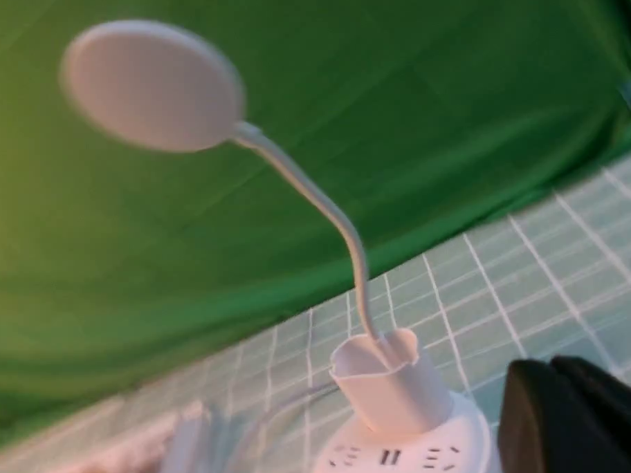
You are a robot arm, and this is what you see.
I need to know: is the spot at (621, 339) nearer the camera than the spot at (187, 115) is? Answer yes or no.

no

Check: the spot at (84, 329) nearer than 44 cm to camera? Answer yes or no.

no

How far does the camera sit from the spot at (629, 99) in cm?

59.5 cm

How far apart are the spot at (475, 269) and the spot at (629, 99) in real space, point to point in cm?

21.5 cm

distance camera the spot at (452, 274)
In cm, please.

60.9 cm

